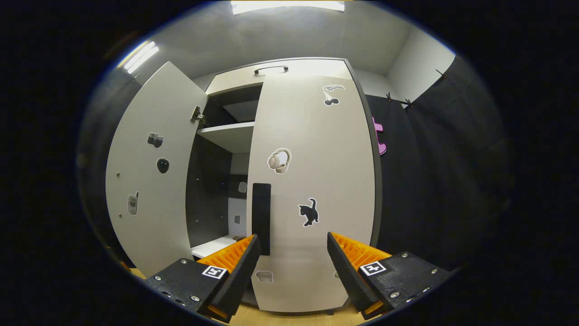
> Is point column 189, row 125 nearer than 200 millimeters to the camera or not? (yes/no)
No
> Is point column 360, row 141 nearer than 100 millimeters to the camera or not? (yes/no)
No
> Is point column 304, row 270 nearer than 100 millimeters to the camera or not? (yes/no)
No
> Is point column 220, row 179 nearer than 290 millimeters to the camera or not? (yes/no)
No
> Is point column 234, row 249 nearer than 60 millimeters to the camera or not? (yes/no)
No
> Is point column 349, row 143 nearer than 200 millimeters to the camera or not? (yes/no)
No
